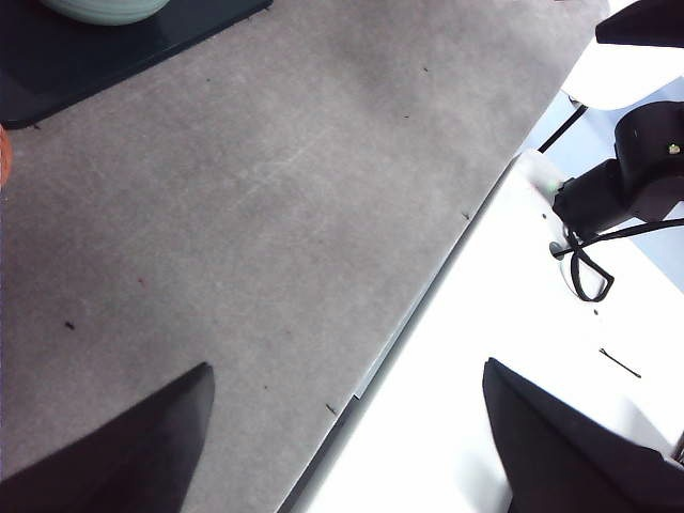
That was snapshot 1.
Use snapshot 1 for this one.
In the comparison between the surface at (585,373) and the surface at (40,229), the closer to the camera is the surface at (40,229).
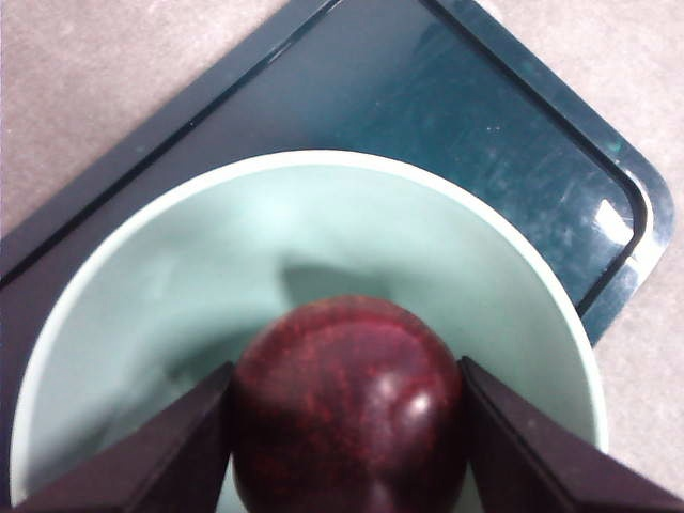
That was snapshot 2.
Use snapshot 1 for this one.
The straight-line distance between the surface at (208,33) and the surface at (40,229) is 19.6 centimeters.
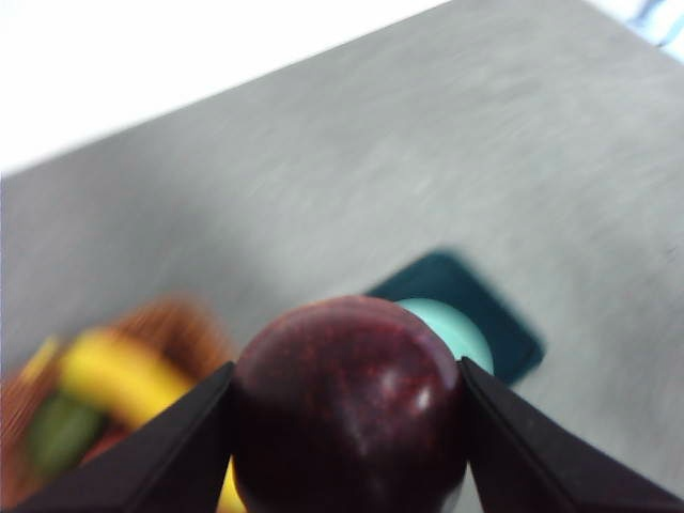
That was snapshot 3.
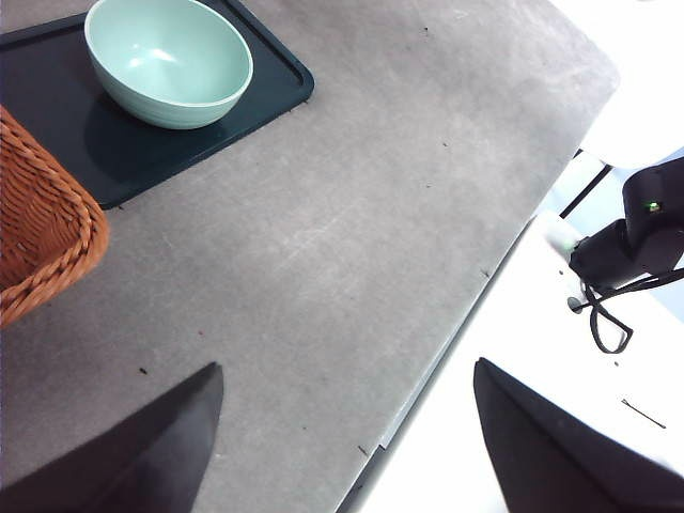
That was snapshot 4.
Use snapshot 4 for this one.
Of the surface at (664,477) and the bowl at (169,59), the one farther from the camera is the bowl at (169,59).
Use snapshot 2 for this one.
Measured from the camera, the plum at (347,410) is 9.1 centimeters away.
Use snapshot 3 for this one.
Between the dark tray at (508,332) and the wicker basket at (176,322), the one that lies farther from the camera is the dark tray.
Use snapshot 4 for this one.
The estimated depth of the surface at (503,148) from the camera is 59.6 centimeters.
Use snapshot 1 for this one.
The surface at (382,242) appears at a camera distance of 38.1 centimeters.
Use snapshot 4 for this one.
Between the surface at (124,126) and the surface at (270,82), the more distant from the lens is the surface at (270,82).
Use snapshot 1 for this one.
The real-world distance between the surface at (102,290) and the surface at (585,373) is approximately 39.5 centimeters.
